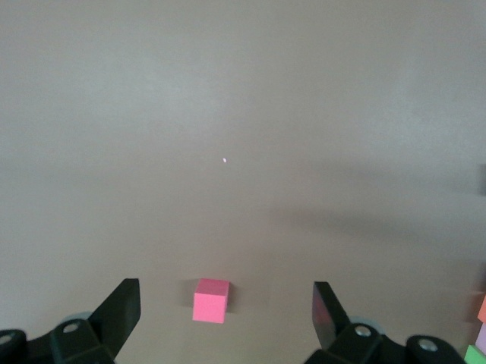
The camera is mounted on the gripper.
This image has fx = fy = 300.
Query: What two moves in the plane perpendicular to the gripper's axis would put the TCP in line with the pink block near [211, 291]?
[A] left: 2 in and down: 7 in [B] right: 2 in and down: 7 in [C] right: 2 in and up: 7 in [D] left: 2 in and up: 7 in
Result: [A]
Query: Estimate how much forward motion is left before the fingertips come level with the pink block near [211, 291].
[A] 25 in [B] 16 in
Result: [B]
